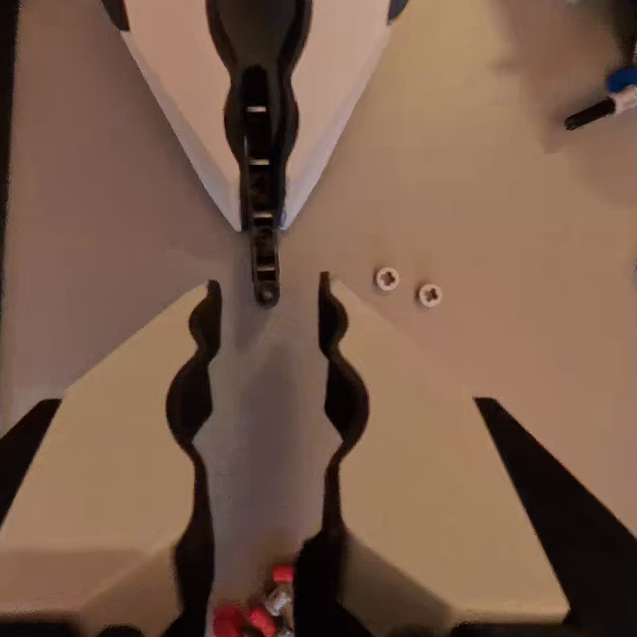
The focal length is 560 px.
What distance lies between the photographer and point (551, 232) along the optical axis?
0.647 ft

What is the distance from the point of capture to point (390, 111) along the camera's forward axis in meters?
0.192

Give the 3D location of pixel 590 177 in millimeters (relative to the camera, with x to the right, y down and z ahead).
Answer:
(89, -46, 198)

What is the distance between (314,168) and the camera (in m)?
0.162

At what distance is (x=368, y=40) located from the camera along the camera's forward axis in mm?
138

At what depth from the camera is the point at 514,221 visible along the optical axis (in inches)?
7.72

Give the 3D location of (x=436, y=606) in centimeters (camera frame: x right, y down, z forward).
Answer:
(1.3, 3.3, 6.4)

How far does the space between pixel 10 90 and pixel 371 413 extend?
0.167m

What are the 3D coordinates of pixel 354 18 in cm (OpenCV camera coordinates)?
(0.7, -6.9, 13.4)

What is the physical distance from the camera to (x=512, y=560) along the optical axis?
6.9 cm

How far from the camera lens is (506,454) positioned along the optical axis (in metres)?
0.085

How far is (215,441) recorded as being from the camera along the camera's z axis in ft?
0.610

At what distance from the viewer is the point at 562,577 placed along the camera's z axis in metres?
0.068
